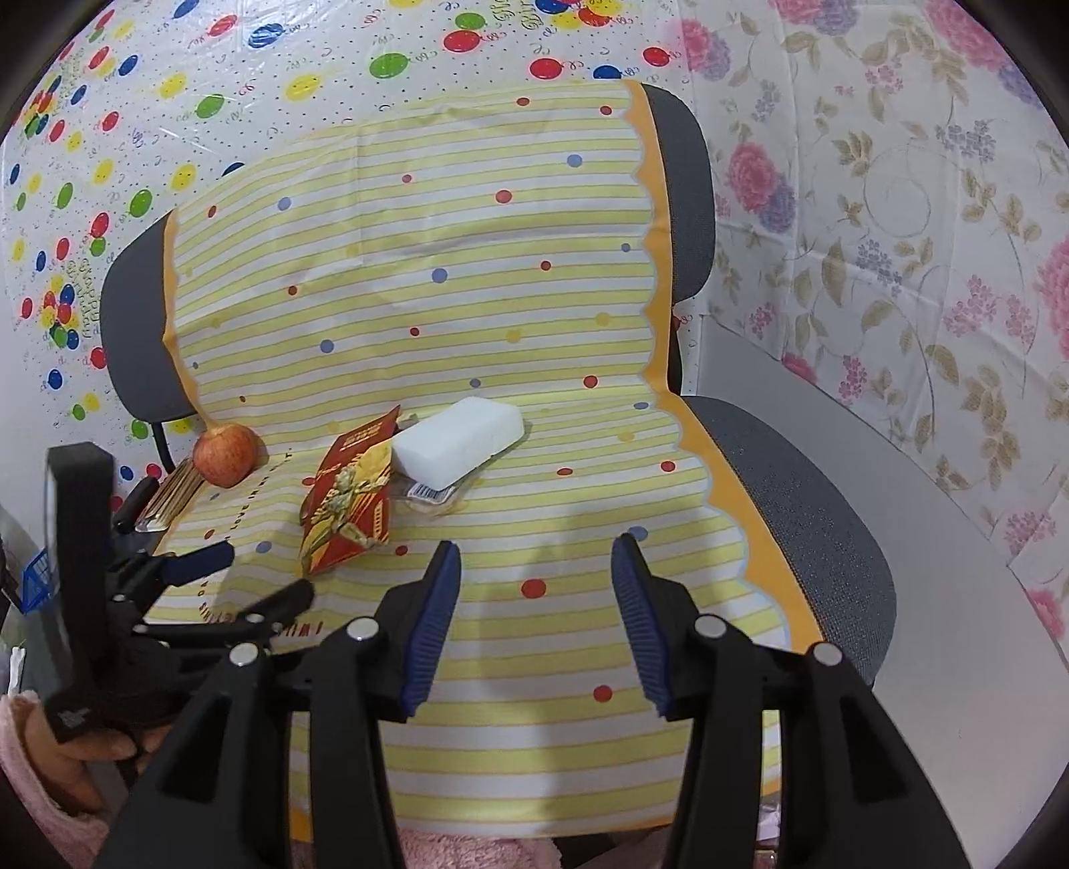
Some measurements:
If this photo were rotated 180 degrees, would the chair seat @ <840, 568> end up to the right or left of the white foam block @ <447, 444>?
left
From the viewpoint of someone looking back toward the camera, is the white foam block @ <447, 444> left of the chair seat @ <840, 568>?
no
